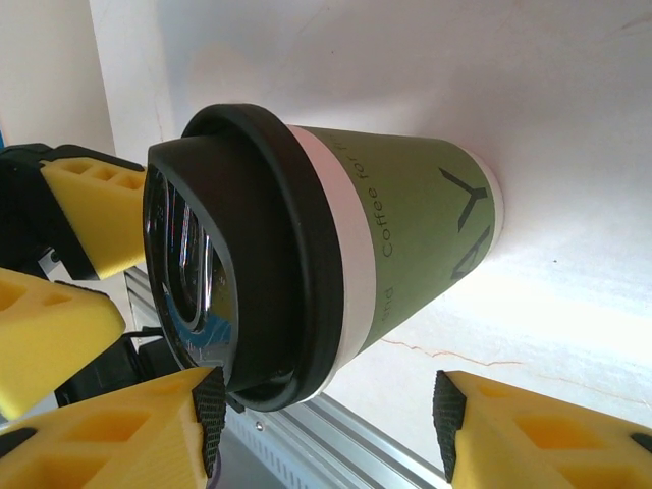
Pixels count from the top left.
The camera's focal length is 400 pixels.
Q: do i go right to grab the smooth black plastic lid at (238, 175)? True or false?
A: False
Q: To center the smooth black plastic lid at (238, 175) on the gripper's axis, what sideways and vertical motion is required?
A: The gripper should go 2.1 centimetres to the left and 4.5 centimetres up.
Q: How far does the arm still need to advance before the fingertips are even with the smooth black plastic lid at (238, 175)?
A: Something like 1.9 centimetres.
